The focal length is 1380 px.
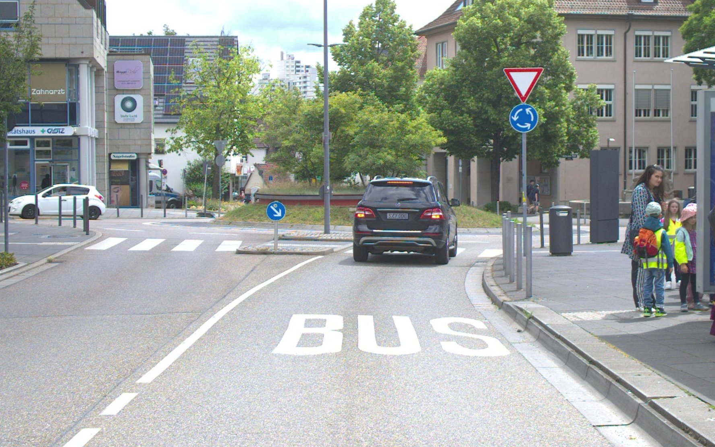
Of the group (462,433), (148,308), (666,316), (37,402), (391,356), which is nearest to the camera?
(462,433)

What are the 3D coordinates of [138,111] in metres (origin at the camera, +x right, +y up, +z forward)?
(-12.17, 6.19, 76.63)

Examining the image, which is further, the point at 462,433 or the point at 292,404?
the point at 292,404

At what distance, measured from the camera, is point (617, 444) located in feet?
28.4

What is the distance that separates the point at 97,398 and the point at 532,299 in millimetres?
8986

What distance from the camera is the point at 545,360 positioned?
1295 cm

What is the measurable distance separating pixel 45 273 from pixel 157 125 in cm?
5286

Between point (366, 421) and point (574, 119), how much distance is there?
208 feet

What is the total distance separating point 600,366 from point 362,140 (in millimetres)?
40151

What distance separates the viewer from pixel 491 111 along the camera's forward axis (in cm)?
7222

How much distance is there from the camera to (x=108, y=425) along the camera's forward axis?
354 inches

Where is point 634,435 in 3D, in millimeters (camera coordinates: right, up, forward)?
(1798, -1365, 8994)

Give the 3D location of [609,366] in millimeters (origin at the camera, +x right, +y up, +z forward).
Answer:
(2007, -1133, 11016)

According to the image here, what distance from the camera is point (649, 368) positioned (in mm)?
10921

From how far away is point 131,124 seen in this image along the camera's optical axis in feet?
252

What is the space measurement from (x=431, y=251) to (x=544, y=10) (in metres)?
46.1

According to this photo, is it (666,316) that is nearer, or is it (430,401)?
(430,401)

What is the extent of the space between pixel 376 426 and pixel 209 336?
18.2ft

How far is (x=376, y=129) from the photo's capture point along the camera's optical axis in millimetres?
49534

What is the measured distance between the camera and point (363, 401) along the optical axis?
10045mm

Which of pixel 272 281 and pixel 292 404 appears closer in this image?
pixel 292 404

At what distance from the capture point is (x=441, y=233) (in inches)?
1049

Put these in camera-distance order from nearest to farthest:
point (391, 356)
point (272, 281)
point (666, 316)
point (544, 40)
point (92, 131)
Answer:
1. point (391, 356)
2. point (666, 316)
3. point (272, 281)
4. point (92, 131)
5. point (544, 40)
